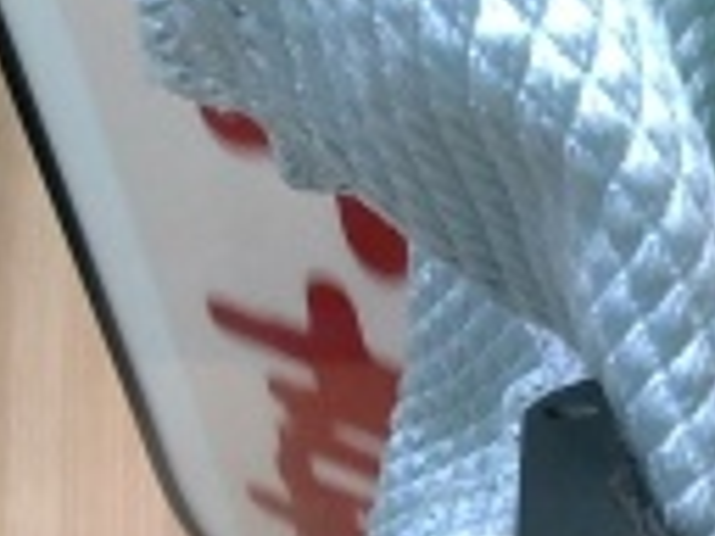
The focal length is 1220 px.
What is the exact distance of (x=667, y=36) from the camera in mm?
78

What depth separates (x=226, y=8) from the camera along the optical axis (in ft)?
0.311

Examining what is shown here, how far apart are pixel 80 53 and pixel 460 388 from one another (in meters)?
0.061

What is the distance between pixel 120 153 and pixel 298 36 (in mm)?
62

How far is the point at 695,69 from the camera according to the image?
80mm

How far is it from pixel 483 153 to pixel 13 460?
189 millimetres

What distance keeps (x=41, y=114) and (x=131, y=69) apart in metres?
0.021

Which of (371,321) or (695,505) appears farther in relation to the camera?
(371,321)

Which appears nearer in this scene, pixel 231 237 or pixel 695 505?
pixel 695 505

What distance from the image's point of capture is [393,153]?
0.303 ft

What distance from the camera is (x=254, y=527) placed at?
178mm

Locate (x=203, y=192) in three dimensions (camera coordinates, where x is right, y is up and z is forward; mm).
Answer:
(-16, 8, 142)

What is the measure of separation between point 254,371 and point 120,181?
0.089ft

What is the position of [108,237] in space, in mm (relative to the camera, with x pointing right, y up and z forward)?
(-30, 3, 159)

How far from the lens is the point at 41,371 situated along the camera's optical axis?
0.268 m

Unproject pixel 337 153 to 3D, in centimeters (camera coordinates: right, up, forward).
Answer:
(-0.1, 0.9, 9.7)

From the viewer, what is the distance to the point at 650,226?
7.8 cm

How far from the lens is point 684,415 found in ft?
0.262

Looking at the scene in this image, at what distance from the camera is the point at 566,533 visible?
0.077 m

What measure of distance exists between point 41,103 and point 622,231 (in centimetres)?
9.2
